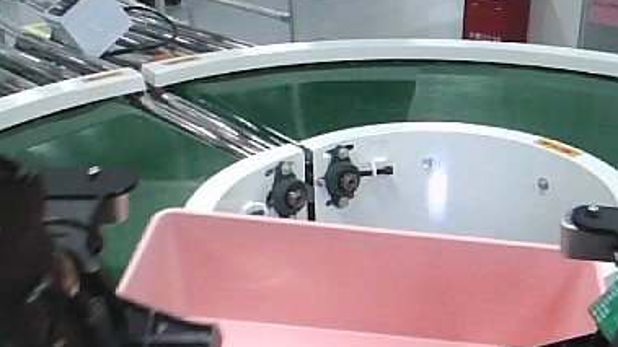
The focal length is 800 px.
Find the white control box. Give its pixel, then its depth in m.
(83, 12), 1.992 m
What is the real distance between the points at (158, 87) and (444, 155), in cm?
67.1
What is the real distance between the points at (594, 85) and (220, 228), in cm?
131.9
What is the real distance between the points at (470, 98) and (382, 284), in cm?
104.8
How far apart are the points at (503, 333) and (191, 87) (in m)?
1.221
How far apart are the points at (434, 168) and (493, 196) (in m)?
0.110
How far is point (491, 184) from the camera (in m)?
1.347
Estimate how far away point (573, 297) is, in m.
0.603
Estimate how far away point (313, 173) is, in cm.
128.9
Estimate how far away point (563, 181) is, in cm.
124.8
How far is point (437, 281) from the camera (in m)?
0.610
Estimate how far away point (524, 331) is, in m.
0.627
